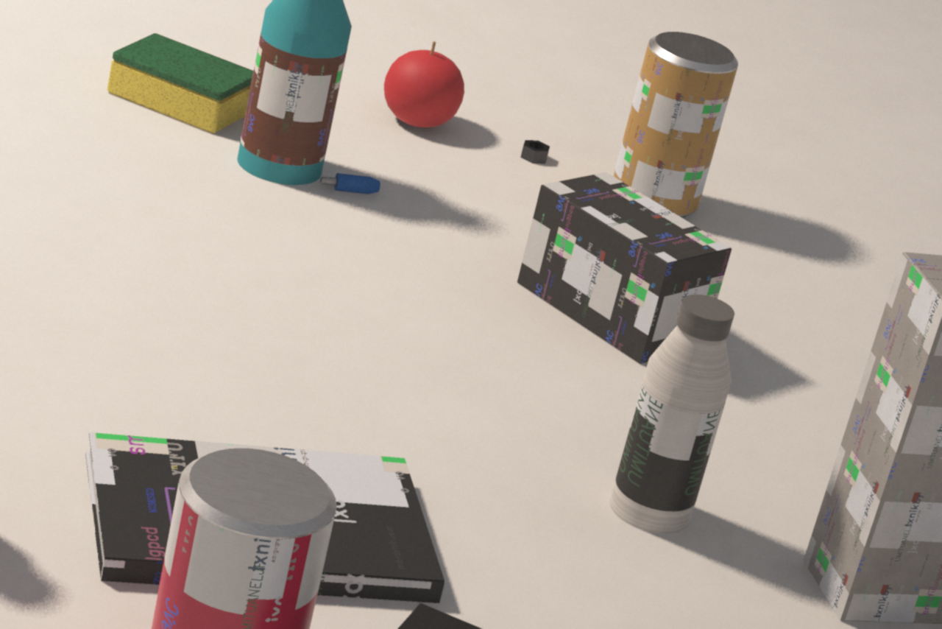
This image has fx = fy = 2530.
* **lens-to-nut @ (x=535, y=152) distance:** 1.9m
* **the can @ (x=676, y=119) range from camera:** 1.8m
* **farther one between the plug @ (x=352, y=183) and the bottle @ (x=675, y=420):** the plug
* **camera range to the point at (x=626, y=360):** 1.6m
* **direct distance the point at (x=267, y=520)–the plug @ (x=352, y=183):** 0.6m
